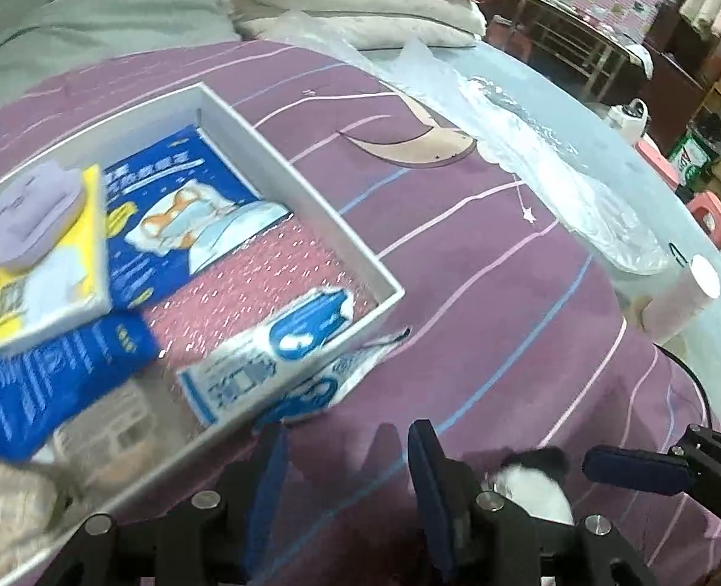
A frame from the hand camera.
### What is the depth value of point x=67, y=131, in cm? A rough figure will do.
18 cm

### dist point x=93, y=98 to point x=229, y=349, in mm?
254 mm

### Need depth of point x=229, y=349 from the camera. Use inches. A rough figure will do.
5 in

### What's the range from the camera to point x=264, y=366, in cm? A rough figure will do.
14 cm

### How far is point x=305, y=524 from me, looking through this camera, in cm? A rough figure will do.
12 cm

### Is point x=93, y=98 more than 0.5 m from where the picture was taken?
no

